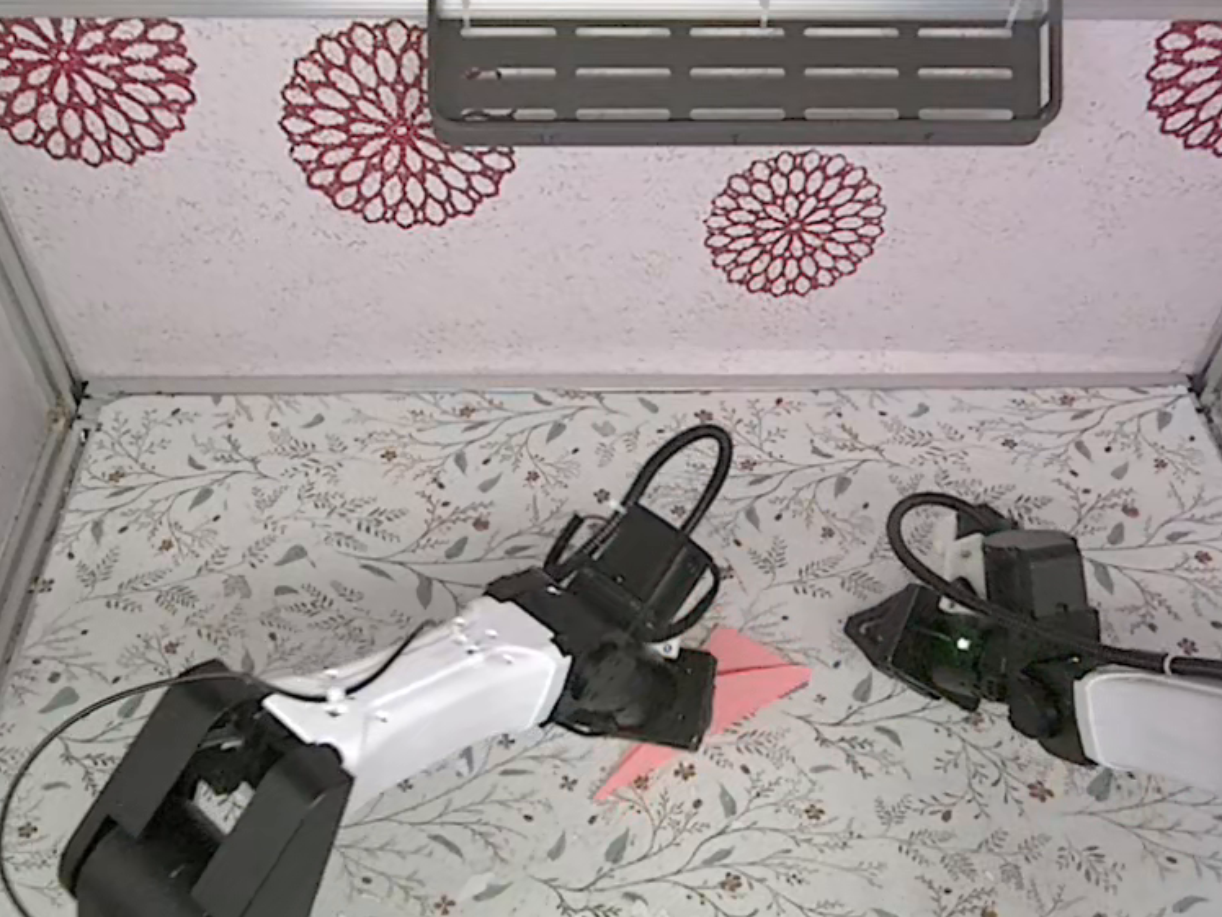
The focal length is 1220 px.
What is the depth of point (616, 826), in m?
0.94
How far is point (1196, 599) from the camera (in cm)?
107.4
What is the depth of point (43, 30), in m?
0.99
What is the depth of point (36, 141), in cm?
106.5
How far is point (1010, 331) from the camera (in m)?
1.25
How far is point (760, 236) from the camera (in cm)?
116.4
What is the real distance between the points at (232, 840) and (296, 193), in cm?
75.7
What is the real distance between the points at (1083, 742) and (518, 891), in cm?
42.2
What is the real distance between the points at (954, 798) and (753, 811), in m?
0.16
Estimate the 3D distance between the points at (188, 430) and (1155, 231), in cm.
95.5
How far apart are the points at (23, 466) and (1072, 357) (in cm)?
109.1
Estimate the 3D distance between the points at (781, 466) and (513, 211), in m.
0.35
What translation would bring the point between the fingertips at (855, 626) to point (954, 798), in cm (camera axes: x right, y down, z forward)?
7.1, 13.1, -3.3
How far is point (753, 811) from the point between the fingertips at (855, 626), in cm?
17.0
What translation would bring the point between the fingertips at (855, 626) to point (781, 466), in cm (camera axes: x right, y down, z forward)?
-2.9, -13.5, 19.2
